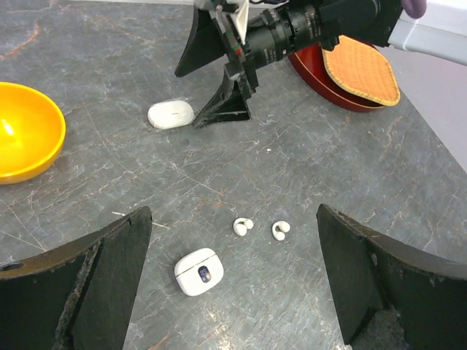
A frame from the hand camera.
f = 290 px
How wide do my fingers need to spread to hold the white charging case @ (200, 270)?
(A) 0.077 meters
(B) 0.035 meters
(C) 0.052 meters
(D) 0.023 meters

C

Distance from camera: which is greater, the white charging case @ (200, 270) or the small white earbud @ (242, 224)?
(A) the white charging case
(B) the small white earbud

B

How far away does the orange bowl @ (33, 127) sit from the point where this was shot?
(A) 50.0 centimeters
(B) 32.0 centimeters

B

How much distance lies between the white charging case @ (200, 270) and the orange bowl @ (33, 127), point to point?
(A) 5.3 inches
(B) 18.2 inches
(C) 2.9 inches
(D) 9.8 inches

D

